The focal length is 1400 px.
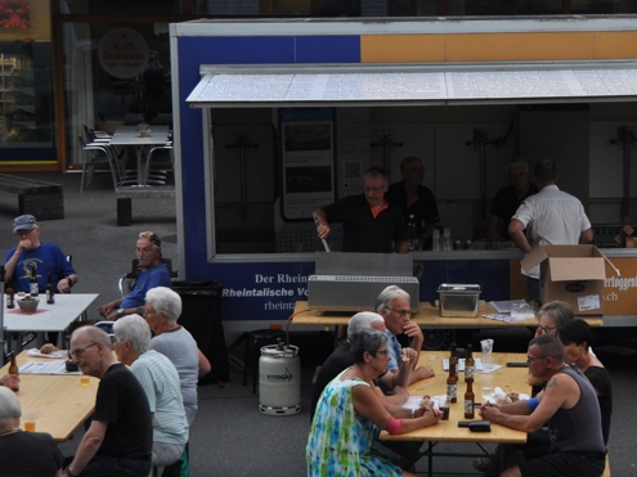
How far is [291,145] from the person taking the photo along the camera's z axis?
13.3 m

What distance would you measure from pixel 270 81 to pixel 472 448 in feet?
11.8

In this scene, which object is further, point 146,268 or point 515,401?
point 146,268

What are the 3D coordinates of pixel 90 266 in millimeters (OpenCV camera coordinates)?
(-2698, 339, 16917)

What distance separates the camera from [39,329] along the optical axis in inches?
426

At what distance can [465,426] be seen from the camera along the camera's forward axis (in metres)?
7.85

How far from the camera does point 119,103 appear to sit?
81.8ft

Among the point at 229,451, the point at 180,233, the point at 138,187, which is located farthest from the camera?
the point at 138,187

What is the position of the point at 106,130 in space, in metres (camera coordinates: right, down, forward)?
(-3.63, -1.86, 24.45)

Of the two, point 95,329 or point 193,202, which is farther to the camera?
point 193,202

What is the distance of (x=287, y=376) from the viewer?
35.5 ft

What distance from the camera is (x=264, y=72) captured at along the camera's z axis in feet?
38.6

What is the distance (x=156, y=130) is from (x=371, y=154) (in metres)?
10.4

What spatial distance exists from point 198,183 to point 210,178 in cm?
12

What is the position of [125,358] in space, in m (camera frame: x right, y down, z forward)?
(-1.12, 0.70, 8.26)

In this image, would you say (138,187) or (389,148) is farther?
(138,187)

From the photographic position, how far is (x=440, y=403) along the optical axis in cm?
826

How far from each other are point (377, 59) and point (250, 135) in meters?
2.35

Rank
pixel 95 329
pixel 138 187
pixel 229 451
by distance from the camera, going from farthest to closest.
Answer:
pixel 138 187, pixel 229 451, pixel 95 329

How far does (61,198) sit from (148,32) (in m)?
5.27

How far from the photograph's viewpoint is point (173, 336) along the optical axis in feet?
29.5

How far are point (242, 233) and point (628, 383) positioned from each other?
4.21 meters

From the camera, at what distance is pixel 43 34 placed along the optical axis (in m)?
24.8
